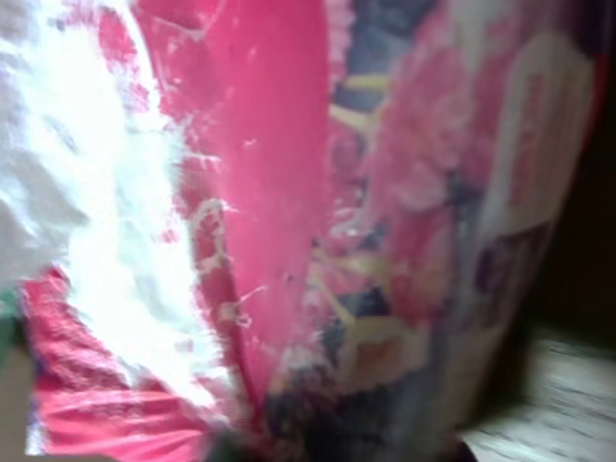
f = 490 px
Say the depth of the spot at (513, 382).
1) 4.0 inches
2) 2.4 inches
1
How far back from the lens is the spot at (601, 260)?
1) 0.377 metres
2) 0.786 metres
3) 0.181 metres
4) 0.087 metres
4
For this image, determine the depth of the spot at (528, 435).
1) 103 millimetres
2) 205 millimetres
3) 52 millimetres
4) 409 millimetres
1
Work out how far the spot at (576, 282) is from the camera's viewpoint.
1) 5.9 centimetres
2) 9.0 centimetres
2
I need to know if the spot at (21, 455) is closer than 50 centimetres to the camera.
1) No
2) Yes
2
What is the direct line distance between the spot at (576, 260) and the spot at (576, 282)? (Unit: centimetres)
0.4 centimetres
